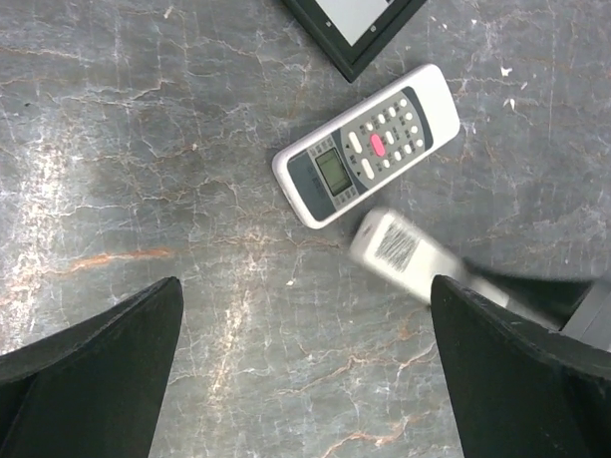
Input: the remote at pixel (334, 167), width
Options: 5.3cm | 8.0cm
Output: 5.3cm
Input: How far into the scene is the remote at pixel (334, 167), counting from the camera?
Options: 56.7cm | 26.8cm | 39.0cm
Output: 26.8cm
